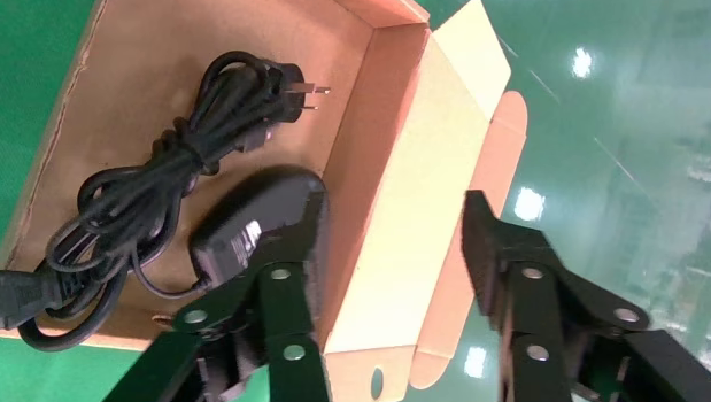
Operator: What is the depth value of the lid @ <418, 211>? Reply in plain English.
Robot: The distance from the camera to the lid @ <418, 211> is 43.0 centimetres.
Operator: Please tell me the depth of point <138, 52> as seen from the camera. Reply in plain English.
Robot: Point <138, 52> appears at a camera distance of 26.3 centimetres.
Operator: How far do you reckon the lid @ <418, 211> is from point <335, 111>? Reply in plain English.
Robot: The vector from the lid @ <418, 211> to point <335, 111> has a length of 12.4 centimetres.
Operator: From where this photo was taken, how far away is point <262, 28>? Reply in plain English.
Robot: Point <262, 28> sits 30.6 centimetres from the camera.
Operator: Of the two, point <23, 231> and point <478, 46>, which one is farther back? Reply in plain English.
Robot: Ranking point <23, 231> and point <478, 46> by depth, the farther comes out as point <478, 46>.
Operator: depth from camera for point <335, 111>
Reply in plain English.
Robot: Along the camera's viewing axis, point <335, 111> is 35.4 centimetres out.
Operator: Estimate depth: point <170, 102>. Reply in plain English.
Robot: Measured from the camera, point <170, 102> is 27.9 centimetres away.
